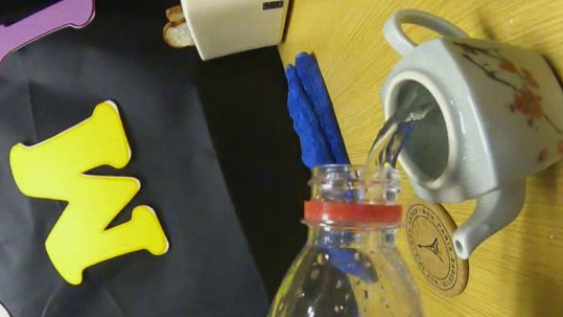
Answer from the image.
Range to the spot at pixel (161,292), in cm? I'd estimate 60 cm.
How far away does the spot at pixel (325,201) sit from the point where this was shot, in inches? It's about 4 in away.
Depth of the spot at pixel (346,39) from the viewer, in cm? Somewhere near 32 cm.
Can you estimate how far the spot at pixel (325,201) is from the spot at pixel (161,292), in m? It comes to 0.64 m.
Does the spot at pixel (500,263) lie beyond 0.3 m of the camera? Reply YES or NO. NO
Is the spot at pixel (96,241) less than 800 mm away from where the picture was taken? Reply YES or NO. YES
